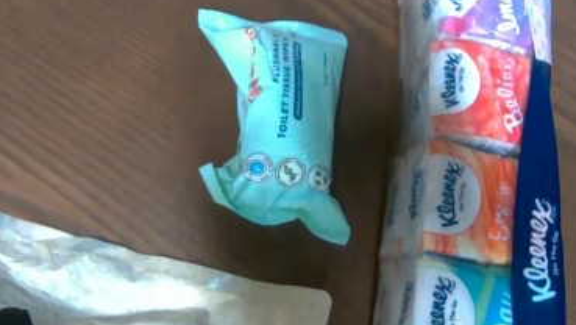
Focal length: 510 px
<question>I need to know which of pixel [416, 38] and the pale paper pouch seen at [71, 324] is farther from the camera.
Options: pixel [416, 38] | the pale paper pouch seen at [71, 324]</question>
<answer>pixel [416, 38]</answer>
<question>What depth does the camera see pixel [487, 35] at?
Options: 16 in | 10 in</question>
<answer>10 in</answer>
<question>distance between pixel [339, 194] and the long Kleenex tissue multipack seen at [478, 146]?
Options: 6 in | 3 in | 2 in | 11 in</question>
<answer>3 in</answer>
<question>From this vantage point, how far off is the small teal wipes pack seen at [277, 121]?
Options: 31 in | 17 in | 56 in | 9 in</question>
<answer>9 in</answer>
<question>Camera-to-long Kleenex tissue multipack seen at [478, 146] range?
Options: 4 in | 9 in</question>
<answer>9 in</answer>
<question>camera to pixel [456, 100] distance pls
Options: 9 in | 5 in | 17 in</question>
<answer>9 in</answer>
<question>how far away is pixel [5, 213] from the camera in this shot
Options: 10 in | 5 in | 3 in</question>
<answer>10 in</answer>
